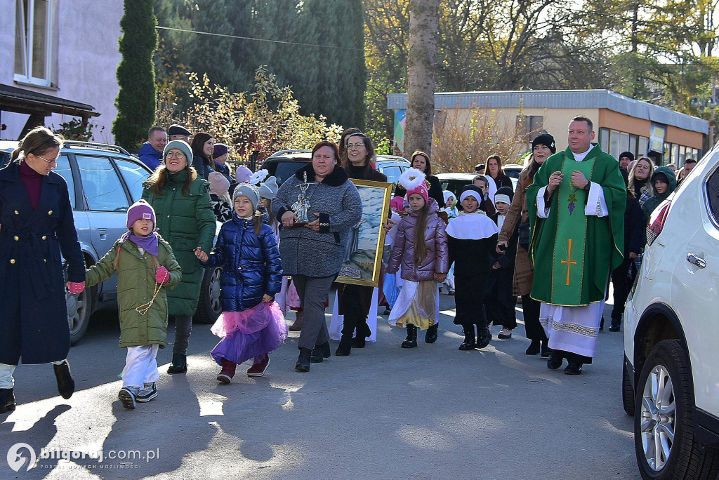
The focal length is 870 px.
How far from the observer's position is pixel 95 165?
8.75 m

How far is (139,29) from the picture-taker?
18391 mm

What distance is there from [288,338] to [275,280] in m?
2.31

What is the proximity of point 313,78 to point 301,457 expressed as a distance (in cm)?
3428

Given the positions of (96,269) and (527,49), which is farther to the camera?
(527,49)

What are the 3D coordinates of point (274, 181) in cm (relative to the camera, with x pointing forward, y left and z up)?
(1067, 104, 72)

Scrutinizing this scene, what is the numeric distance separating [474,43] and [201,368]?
3644 cm

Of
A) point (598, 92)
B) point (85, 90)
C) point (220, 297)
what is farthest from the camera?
point (598, 92)

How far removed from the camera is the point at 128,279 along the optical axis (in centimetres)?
634

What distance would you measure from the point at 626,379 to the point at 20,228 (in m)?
4.30

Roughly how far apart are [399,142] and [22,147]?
2984cm

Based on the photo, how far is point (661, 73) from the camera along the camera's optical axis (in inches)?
1833

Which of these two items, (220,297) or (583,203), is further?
(220,297)

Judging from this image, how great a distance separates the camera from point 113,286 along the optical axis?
28.4 feet

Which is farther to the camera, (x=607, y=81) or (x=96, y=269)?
(x=607, y=81)

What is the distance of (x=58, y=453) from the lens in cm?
511

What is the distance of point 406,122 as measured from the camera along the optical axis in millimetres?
17266

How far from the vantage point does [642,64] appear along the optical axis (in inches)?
1766

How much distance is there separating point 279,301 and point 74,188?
104 inches

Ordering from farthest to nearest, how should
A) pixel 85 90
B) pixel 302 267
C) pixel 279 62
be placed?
pixel 279 62 → pixel 85 90 → pixel 302 267

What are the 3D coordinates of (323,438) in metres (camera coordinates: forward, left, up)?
(5.56, 0.23, -1.27)

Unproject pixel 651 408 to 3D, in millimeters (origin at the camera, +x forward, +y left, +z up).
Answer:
(4770, -1602, -921)

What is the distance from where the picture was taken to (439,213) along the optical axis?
29.6 feet
